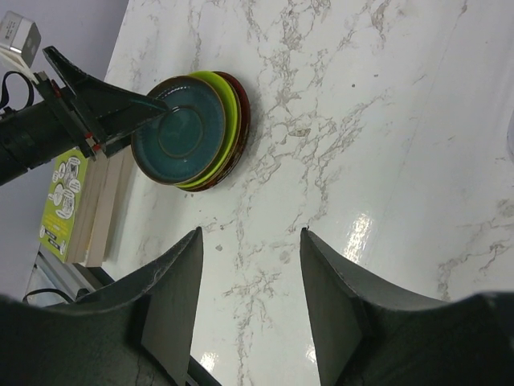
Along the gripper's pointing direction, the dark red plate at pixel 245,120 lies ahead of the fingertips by 0.216 metres.
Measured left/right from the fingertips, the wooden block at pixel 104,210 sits 0.233 metres left.
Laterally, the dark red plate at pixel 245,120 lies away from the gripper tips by 0.008 metres left.
